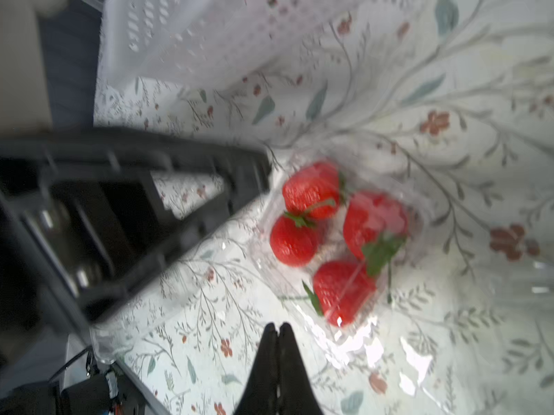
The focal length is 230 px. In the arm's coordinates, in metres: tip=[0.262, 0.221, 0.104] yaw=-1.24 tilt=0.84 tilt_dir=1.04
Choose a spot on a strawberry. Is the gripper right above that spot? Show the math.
Strawberry: at (310, 187)
Where the gripper would land: (340, 303)
Error right in the image ≈ -0.019 m
Error up in the image ≈ 0.070 m
Image right, in the arm's axes = (cos(yaw), sin(yaw)) = (cos(-1.24), sin(-1.24)) = (0.325, -0.946)
Image up, in the arm's axes = (-sin(yaw), cos(yaw)) = (0.946, 0.325)
Move = error right × image right + error up × image up = -0.019 × (0.325, -0.946) + 0.070 × (0.946, 0.325) = (0.060, 0.041) m
Target = tip + move = (0.262, 0.221) + (0.060, 0.041) = (0.322, 0.262) m
Distance to move = √(0.060² + 0.041²) = 0.073 m
Lined up (within 0.02 m)? 0.073 ≥ 0.02, so no
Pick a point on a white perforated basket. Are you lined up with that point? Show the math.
White perforated basket: at (190, 44)
Where the gripper would land: (340, 303)
Error right in the image ≈ -0.088 m
Error up in the image ≈ 0.171 m
Image right, in the arm's axes = (cos(yaw), sin(yaw)) = (cos(-1.24), sin(-1.24)) = (0.325, -0.946)
Image up, in the arm's axes = (-sin(yaw), cos(yaw)) = (0.946, 0.325)
Move = error right × image right + error up × image up = -0.088 × (0.325, -0.946) + 0.171 × (0.946, 0.325) = (0.133, 0.139) m
Target = tip + move = (0.262, 0.221) + (0.133, 0.139) = (0.395, 0.360) m
Distance to move = √(0.133² + 0.139²) = 0.192 m
Lined up (within 0.02 m)? 0.192 ≥ 0.02, so no
